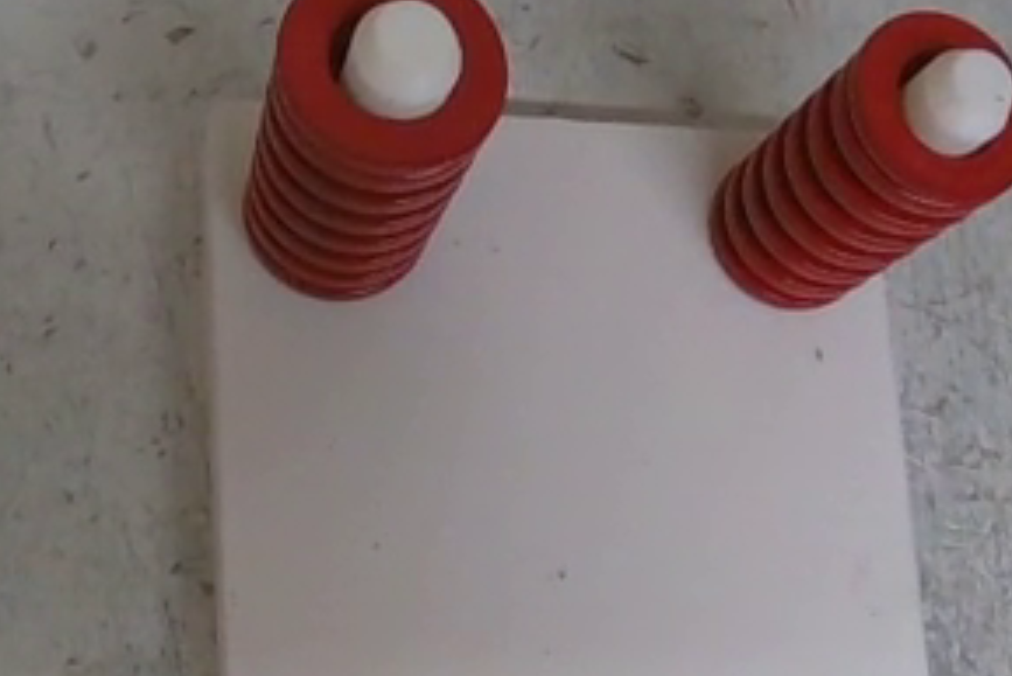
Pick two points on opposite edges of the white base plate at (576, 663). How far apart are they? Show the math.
Physical size ≈ 11.9 cm
Edges: (222, 622), (914, 584)
Apparent size = √((914 − 222)² + (622 − 584)²) = 693 px
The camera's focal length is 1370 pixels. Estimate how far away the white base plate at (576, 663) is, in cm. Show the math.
Distance = focal length × physical size ÷ apparent size = 1370 × 11.9 ÷ 693 = 23.5 cm
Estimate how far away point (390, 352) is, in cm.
22.3
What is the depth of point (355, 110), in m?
0.168
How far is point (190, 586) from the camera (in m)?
0.217
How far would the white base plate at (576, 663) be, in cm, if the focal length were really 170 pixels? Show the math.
Distance = focal length × physical size ÷ apparent size = 170 × 11.9 ÷ 693 = 2.9 cm
